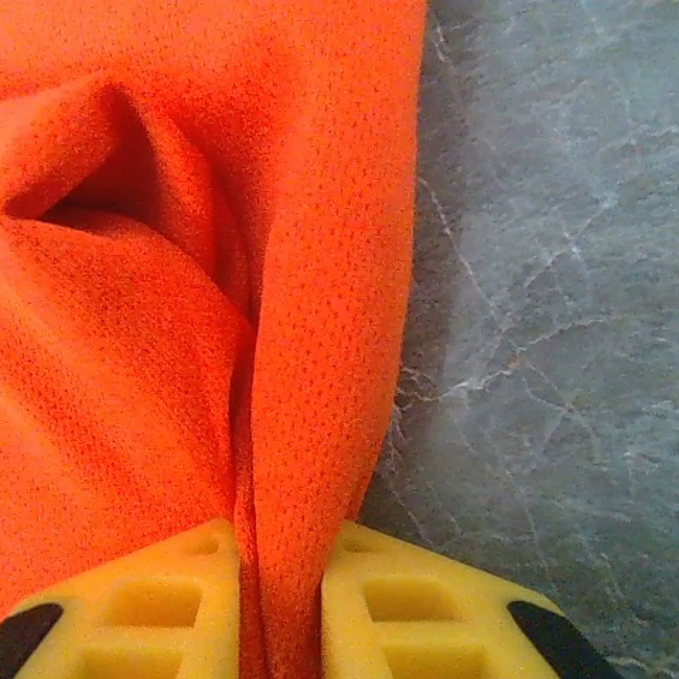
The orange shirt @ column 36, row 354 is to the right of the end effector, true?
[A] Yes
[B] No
[B]
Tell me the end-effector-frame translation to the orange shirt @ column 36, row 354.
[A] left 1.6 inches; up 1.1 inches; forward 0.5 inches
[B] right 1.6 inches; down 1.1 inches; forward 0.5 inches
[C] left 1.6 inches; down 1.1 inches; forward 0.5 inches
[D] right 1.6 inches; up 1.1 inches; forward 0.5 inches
[A]
